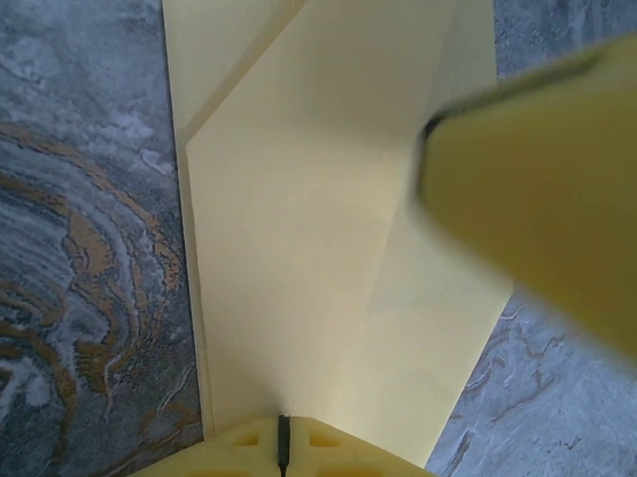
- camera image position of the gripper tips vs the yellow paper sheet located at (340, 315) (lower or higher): Lower
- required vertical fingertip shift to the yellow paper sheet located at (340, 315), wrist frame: Up 0.020 meters
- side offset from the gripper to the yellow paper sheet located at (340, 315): Right 0.013 meters
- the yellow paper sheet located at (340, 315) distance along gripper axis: 0.019 meters
